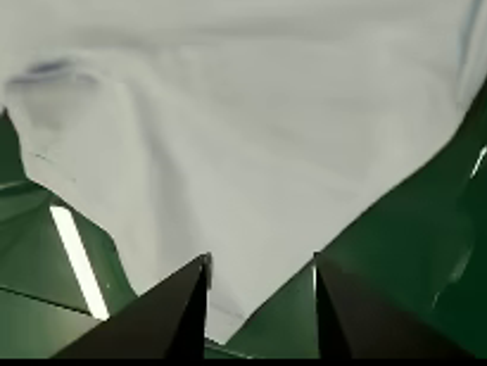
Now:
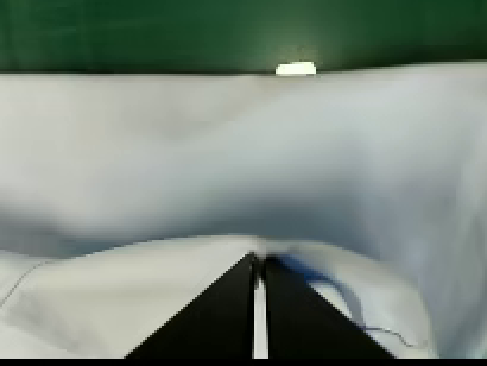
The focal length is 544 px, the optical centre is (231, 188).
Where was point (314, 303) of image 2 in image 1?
on the gripper
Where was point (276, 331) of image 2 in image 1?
on the gripper
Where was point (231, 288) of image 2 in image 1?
on the gripper
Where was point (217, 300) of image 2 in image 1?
on the gripper
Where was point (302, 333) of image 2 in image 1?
on the gripper
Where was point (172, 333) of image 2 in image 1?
on the gripper
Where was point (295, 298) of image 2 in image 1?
on the gripper
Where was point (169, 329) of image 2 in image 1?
on the gripper
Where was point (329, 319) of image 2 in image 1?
on the gripper
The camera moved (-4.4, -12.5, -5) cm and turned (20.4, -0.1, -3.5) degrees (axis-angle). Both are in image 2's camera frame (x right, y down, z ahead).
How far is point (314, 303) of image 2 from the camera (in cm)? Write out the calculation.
Match in image 1: it moves with the camera, so can't triangulate
Depth by eye ≈ 12.9 cm
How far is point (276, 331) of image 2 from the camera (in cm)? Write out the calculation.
Match in image 1: it moves with the camera, so can't triangulate
Depth by eye ≈ 12.6 cm
